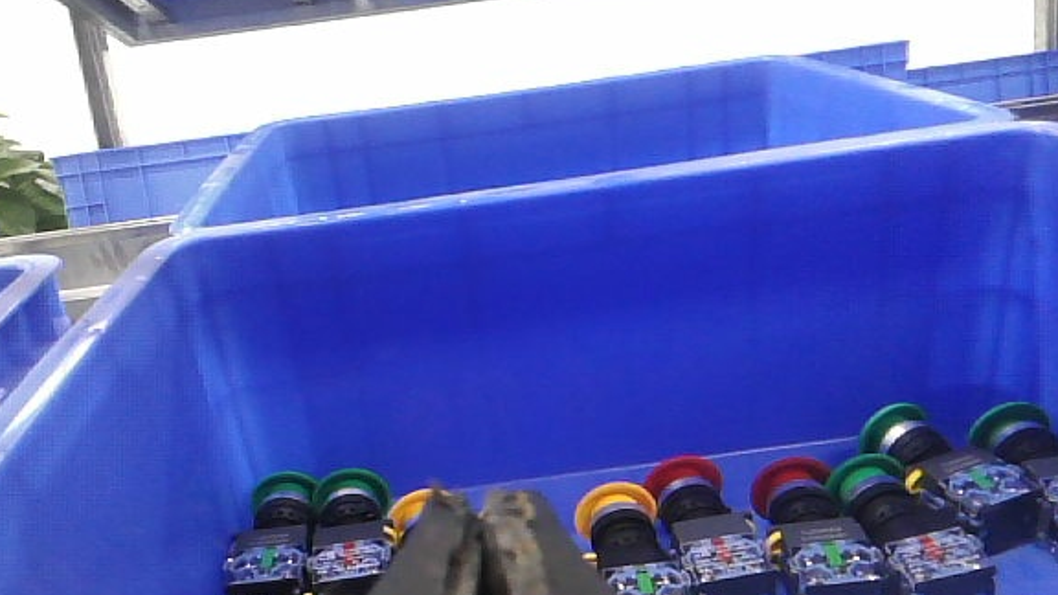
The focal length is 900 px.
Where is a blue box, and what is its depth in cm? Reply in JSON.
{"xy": [344, 162], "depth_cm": 72.9}
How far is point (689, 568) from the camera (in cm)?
37.1
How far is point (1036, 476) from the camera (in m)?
0.39
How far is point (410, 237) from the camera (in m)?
0.42
